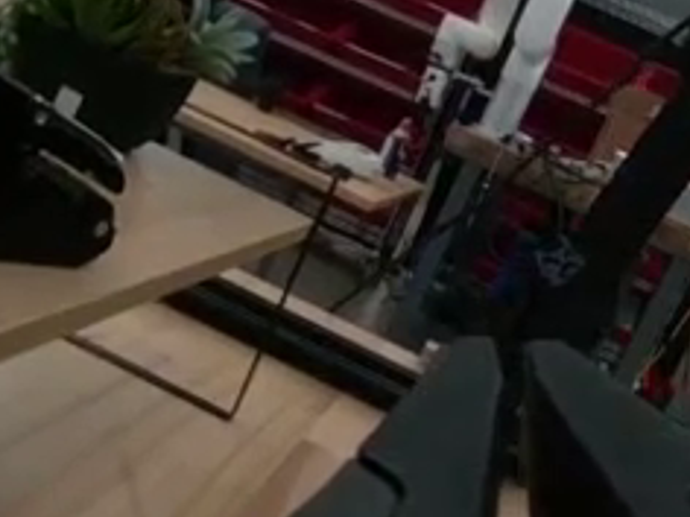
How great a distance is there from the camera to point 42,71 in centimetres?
54.6

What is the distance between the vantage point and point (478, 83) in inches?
95.26

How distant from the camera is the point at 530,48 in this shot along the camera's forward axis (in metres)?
2.219

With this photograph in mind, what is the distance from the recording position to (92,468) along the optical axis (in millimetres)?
535

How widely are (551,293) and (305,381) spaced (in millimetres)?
210

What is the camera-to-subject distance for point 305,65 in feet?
12.186

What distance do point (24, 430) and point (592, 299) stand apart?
1.308 feet

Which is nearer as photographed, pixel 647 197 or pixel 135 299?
pixel 135 299

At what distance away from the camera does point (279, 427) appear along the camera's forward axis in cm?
67.1

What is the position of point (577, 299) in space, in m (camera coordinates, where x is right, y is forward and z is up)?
(0.175, 0.698, -0.031)

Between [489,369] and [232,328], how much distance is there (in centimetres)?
72.7

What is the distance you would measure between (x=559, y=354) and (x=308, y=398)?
0.651 metres

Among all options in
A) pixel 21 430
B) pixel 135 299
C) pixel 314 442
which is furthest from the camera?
pixel 314 442

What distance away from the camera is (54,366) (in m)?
0.628

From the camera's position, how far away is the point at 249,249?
0.513 metres

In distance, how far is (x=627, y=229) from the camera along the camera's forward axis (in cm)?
68.4

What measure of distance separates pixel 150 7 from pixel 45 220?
23.0 cm

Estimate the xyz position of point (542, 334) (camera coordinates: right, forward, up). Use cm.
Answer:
(14.9, 70.2, -5.7)

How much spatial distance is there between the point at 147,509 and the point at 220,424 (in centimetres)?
12.9

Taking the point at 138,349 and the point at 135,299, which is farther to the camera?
the point at 138,349

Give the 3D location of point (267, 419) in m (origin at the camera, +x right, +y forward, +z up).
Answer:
(-0.053, 0.680, -0.113)

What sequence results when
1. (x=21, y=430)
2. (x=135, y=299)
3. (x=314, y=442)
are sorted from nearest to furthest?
(x=135, y=299)
(x=21, y=430)
(x=314, y=442)
